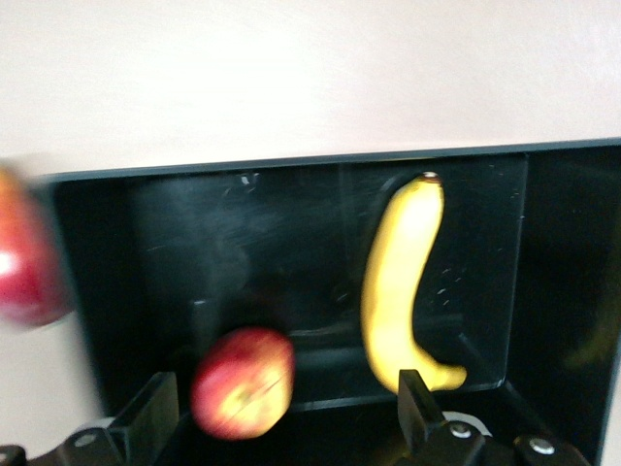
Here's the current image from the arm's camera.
so is the red fruit at [30, 272] left of the tool tip or what
Answer:
yes
so is the banana at [404, 282] left of the tool tip or what
Answer:
no
Based on the wrist camera, what up or down move of the end effector aligns it with the red fruit at [30, 272]? (Unit: inches)
Answer:
up by 1.3
